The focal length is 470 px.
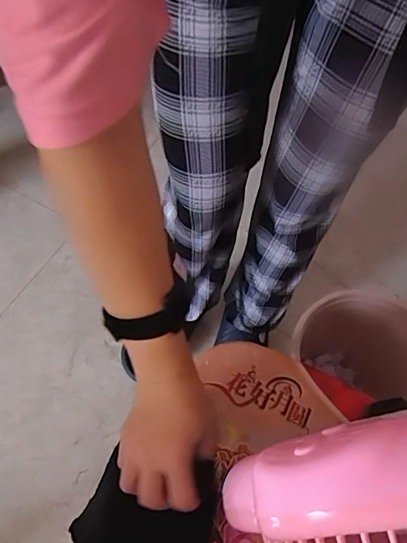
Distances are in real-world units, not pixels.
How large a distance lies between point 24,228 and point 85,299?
242 mm

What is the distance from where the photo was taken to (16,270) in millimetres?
1074

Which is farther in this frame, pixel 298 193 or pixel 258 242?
pixel 258 242

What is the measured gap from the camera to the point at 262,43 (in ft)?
1.51

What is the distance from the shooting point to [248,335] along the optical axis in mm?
923

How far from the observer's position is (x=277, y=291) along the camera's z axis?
2.811ft

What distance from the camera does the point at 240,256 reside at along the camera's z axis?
92.8 centimetres

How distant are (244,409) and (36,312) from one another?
2.248 ft

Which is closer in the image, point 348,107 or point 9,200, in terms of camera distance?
point 348,107

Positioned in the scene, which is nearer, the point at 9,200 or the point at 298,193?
the point at 298,193

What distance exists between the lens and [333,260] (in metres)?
1.15

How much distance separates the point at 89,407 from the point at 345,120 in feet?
2.25

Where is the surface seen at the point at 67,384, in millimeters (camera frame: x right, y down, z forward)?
(-274, 231, 938)

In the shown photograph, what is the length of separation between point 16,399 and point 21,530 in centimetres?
24.3

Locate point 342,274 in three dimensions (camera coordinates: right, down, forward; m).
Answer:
(0.339, 0.009, 1.146)

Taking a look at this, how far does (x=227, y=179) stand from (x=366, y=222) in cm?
69.4

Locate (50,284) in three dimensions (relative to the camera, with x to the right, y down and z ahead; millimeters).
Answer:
(-338, 32, 1054)

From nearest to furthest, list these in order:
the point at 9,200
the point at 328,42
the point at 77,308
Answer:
1. the point at 328,42
2. the point at 77,308
3. the point at 9,200

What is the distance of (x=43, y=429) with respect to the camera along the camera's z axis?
2.913ft

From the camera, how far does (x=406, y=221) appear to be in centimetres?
129.1

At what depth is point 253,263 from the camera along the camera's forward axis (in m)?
0.84

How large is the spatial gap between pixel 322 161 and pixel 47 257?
2.311ft

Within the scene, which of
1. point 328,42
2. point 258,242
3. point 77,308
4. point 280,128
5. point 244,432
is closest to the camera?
point 244,432
